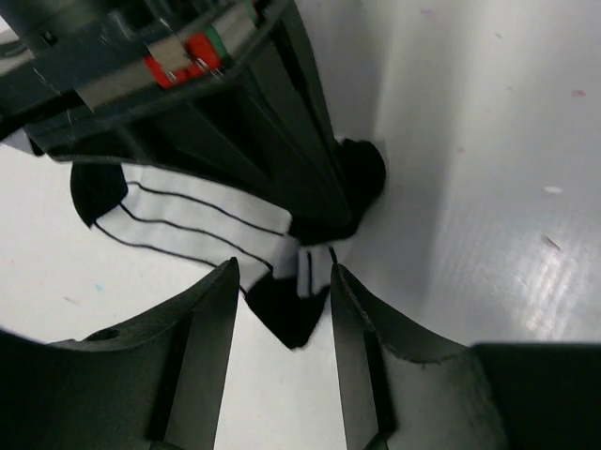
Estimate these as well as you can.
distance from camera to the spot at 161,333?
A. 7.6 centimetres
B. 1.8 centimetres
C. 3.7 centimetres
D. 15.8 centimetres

A

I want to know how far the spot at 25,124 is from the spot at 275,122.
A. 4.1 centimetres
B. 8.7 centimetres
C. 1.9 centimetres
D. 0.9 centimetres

B

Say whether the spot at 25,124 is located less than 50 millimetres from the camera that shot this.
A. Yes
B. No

B

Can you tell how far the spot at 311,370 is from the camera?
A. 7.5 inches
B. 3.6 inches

A

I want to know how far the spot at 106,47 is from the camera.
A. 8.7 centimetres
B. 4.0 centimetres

A

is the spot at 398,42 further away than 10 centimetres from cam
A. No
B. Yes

B

